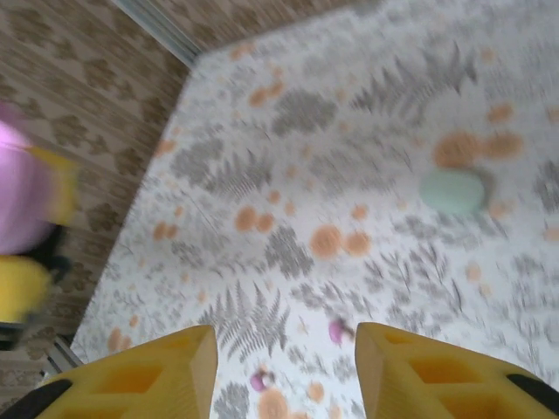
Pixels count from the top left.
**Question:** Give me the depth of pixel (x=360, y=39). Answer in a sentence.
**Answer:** Pixel (x=360, y=39) has a depth from the camera of 20.1 inches.

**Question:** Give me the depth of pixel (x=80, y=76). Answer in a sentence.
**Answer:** Pixel (x=80, y=76) has a depth from the camera of 27.8 inches.

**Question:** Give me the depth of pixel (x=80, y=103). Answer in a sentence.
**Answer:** Pixel (x=80, y=103) has a depth from the camera of 28.0 inches.

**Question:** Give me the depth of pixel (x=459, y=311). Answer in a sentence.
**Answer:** Pixel (x=459, y=311) has a depth from the camera of 11.8 inches.

